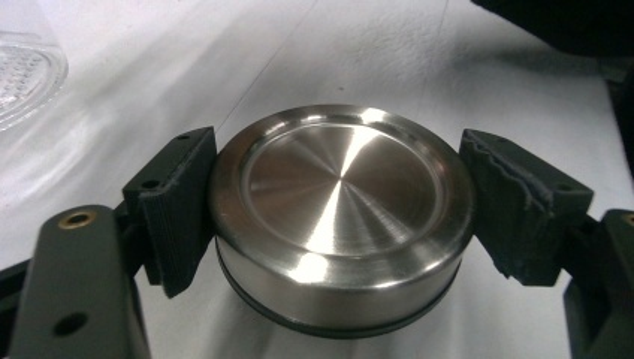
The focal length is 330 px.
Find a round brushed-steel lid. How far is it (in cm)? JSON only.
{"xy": [340, 217], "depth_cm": 8.6}
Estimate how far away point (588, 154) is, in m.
0.168
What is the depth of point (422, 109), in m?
0.179
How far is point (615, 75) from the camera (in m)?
0.210
